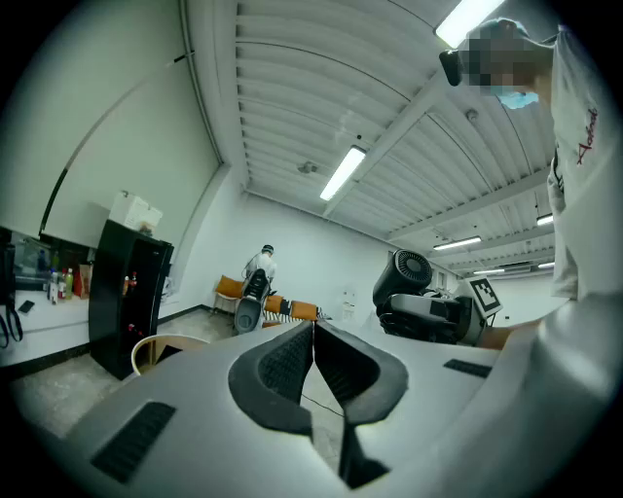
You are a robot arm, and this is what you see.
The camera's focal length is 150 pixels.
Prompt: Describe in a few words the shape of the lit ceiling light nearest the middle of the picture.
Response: Long, narrow rectangle

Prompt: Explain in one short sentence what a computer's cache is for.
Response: A cache keeps frequently used data close at hand so the computer can get to it faster.

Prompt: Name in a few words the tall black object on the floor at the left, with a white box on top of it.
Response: A black refrigerator

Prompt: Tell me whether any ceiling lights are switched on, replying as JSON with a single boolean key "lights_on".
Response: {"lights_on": true}

Prompt: How much distance separates the camera from the spot @ (x=409, y=277)? I need it in meters.
Response: 0.2 m.

Prompt: How far does pixel (x=246, y=196) lie from the point of view of this shot? I need it in meters.
Response: 3.2 m.

Prompt: In terms of depth, which comes first from the camera: pixel (x=413, y=203) or pixel (x=339, y=282)?
Response: Pixel (x=413, y=203).

